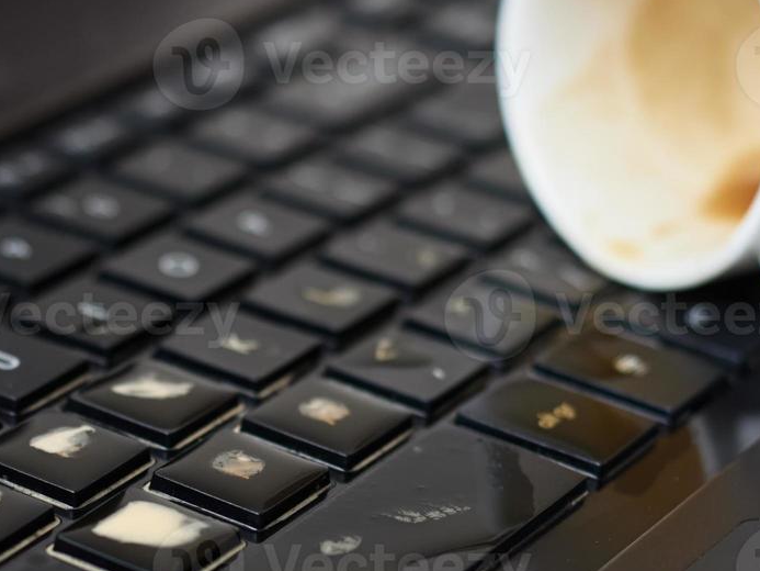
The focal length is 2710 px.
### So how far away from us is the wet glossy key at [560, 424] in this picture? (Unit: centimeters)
approx. 26 cm

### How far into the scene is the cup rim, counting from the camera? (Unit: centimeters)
approx. 29 cm

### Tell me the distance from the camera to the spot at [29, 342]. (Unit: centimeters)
approx. 27 cm

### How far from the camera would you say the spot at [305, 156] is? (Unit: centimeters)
approx. 30 cm

